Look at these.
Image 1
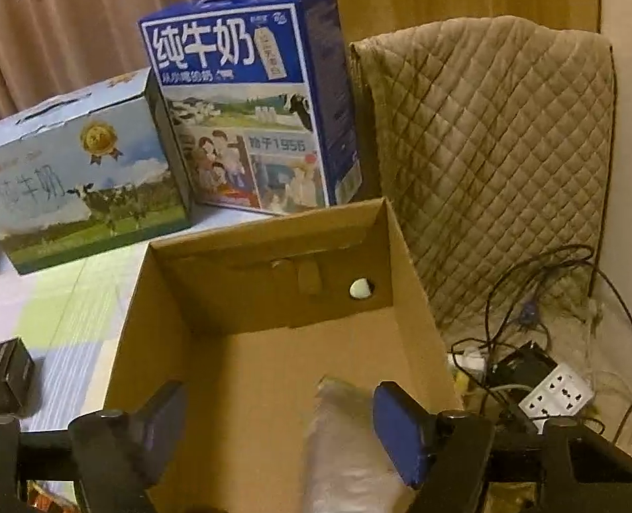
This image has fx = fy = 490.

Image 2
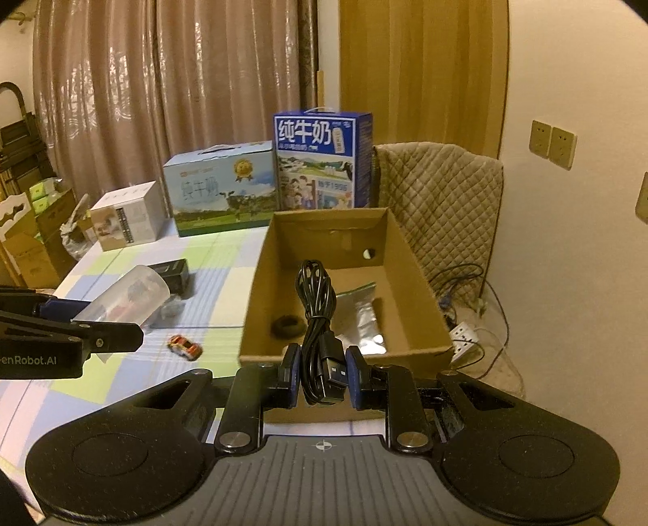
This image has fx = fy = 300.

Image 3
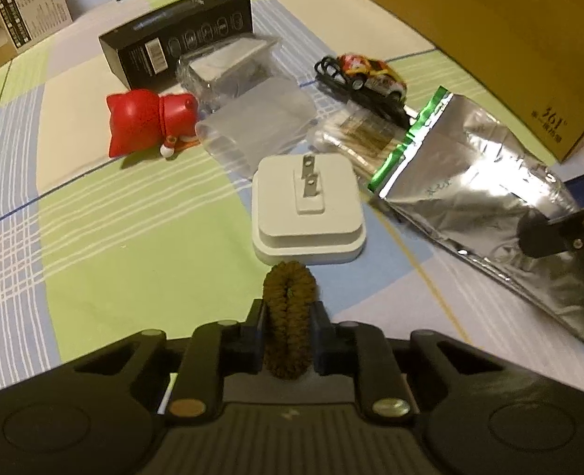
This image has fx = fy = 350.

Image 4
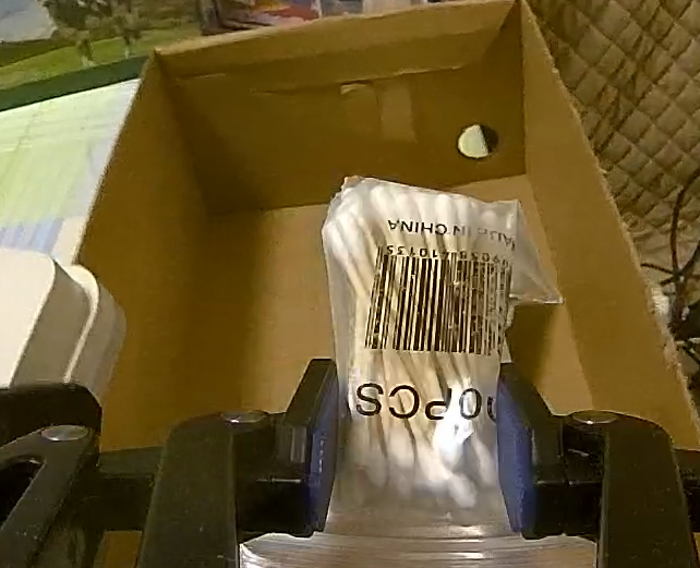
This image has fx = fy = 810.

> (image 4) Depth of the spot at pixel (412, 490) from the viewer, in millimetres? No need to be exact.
~135 millimetres
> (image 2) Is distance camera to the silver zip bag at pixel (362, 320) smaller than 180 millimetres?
no
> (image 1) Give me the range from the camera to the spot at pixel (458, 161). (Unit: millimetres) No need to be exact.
~688 millimetres
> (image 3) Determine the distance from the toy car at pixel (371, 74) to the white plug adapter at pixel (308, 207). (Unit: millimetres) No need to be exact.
~132 millimetres
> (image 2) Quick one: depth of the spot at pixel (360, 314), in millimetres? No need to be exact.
~433 millimetres
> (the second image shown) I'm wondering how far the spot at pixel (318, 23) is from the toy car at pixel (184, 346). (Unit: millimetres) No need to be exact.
~1532 millimetres
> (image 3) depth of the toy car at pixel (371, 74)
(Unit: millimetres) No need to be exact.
~241 millimetres
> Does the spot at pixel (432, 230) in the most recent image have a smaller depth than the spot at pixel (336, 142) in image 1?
yes
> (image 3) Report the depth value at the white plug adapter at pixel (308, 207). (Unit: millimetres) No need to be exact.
~185 millimetres
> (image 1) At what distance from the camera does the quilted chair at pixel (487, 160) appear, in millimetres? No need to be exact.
~700 millimetres
